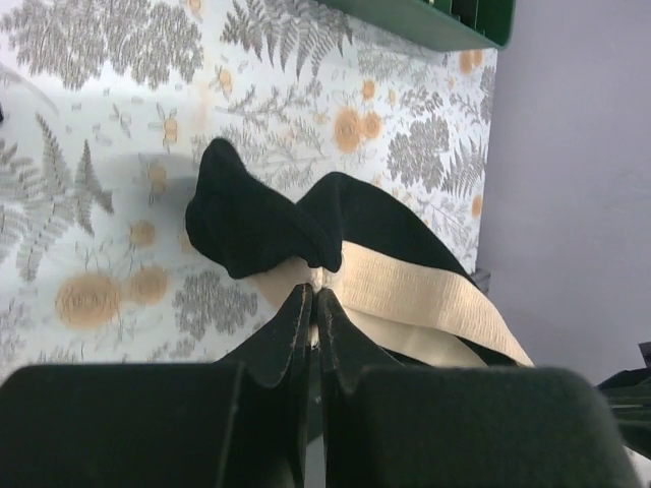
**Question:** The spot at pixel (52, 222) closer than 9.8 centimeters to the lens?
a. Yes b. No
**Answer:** b. No

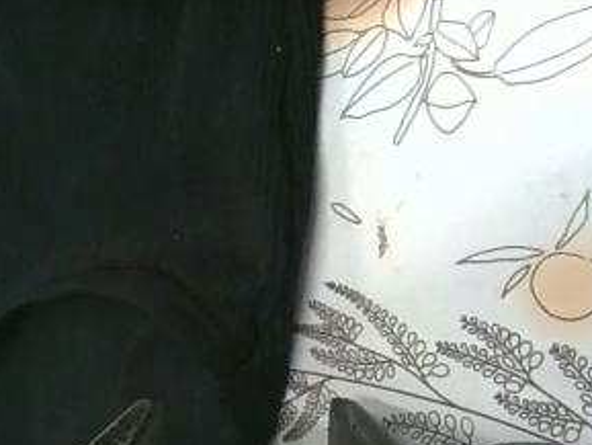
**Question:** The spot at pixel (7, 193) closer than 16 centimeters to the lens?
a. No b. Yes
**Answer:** a. No

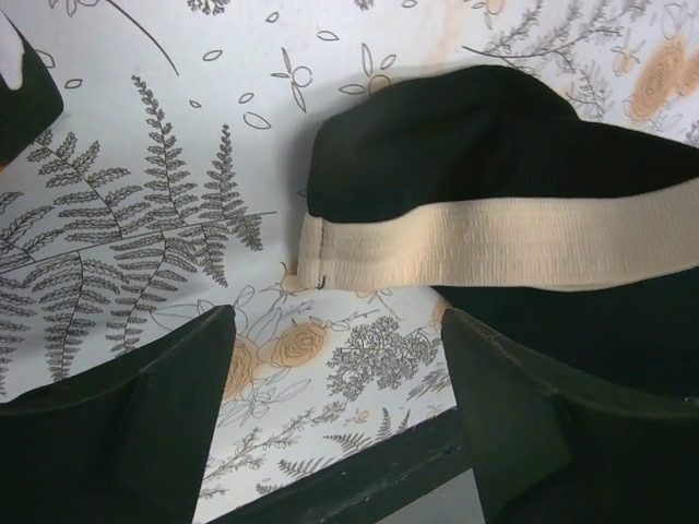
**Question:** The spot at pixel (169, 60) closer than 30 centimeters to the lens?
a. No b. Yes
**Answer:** b. Yes

